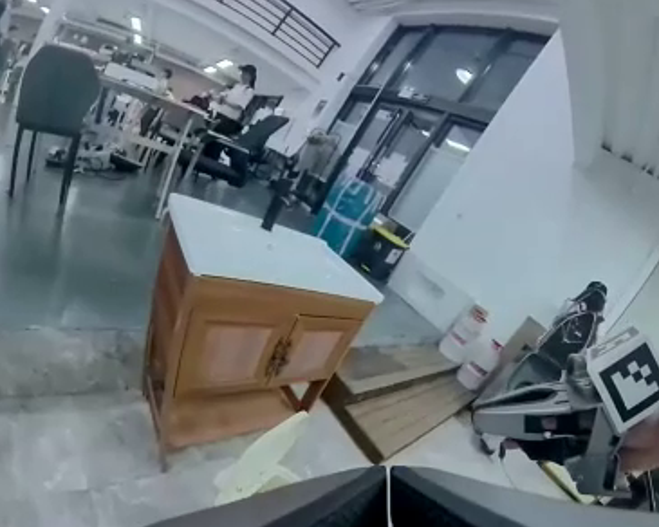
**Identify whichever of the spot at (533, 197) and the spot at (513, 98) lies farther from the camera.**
The spot at (513, 98).

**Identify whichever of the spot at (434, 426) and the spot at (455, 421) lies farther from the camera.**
The spot at (455, 421).

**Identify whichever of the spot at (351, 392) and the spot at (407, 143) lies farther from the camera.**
The spot at (407, 143).

